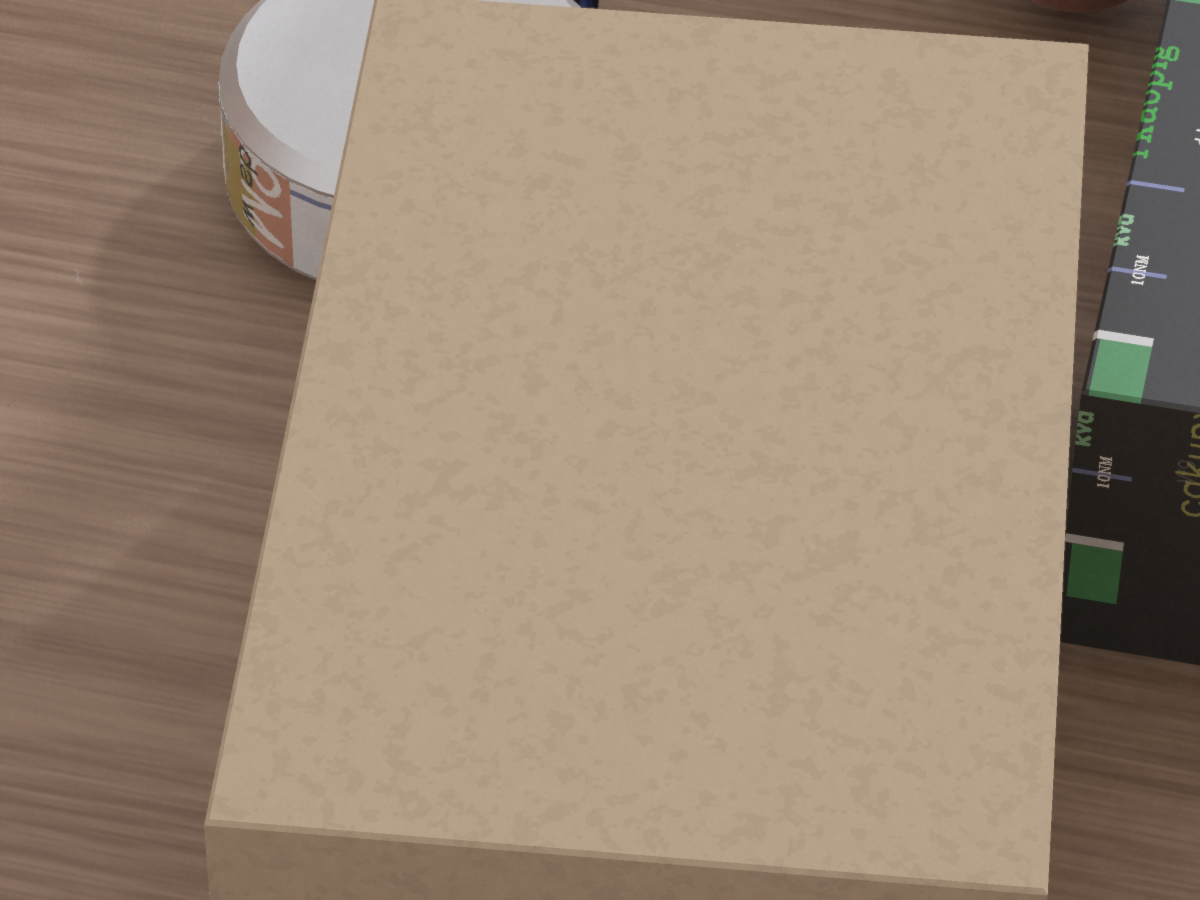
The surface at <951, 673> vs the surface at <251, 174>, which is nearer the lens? the surface at <951, 673>
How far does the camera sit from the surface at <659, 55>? around 97.7 cm
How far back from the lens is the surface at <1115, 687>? around 99.0 cm
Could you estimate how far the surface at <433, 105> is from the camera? around 96.6 cm
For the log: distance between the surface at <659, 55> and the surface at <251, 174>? around 12.1 cm
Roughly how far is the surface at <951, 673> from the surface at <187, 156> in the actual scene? around 30.1 cm
